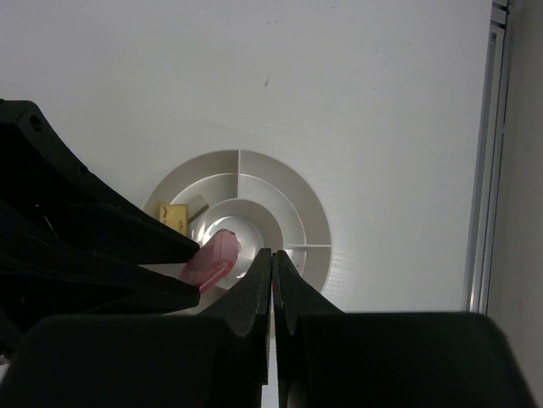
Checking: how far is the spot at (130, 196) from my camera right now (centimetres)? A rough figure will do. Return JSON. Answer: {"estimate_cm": 33}
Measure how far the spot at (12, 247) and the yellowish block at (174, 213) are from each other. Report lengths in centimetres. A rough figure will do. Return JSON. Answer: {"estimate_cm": 15}
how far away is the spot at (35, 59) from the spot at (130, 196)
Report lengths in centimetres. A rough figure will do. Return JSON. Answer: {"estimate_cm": 17}
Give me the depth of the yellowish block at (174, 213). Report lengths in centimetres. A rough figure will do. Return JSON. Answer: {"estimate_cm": 27}
